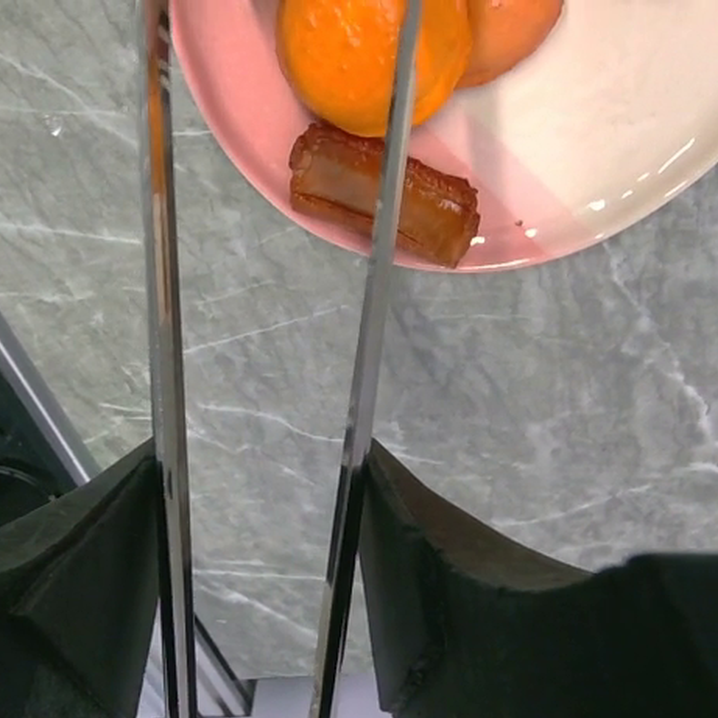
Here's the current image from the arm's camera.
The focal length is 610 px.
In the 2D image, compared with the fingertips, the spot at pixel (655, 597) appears lower.
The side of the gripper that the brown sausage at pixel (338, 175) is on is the right.
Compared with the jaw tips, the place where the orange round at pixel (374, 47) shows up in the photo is higher.
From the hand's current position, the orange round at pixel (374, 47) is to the right.
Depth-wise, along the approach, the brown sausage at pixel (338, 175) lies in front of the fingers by 11.7 centimeters.
